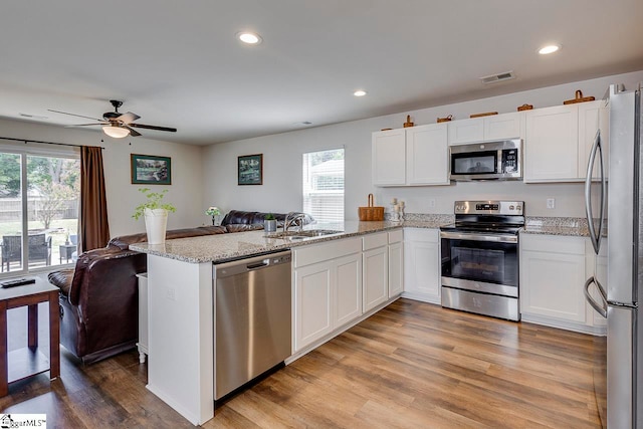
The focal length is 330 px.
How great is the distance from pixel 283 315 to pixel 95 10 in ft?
7.69

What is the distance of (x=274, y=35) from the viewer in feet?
8.01

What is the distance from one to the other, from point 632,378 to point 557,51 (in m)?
2.44

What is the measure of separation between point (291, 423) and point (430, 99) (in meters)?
3.68

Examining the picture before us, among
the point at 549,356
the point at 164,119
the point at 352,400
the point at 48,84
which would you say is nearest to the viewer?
the point at 352,400

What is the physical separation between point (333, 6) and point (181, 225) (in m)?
6.39

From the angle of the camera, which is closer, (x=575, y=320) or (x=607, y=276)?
(x=607, y=276)

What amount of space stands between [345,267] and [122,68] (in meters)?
2.72

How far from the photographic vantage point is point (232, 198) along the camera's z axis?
7.12 m

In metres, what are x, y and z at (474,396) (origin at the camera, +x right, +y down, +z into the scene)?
(0.97, 1.16, 2.11)

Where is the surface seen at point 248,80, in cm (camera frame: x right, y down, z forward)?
(-74, -136, 338)

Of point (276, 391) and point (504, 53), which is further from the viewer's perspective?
point (504, 53)

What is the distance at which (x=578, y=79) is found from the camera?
3369mm

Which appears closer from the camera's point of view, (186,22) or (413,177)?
(186,22)

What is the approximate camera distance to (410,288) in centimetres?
406

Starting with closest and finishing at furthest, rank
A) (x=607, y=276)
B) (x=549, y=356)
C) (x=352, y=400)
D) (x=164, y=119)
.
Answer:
(x=607, y=276) → (x=352, y=400) → (x=549, y=356) → (x=164, y=119)

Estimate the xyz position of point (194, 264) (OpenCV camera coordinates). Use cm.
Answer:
(-71, 28, 186)

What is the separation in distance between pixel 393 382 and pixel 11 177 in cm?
629

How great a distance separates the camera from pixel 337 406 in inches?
80.0

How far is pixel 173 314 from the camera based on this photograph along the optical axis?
2.04 metres

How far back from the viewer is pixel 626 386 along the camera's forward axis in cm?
153

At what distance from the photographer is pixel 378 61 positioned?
291cm

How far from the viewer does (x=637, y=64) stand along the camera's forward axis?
2975mm
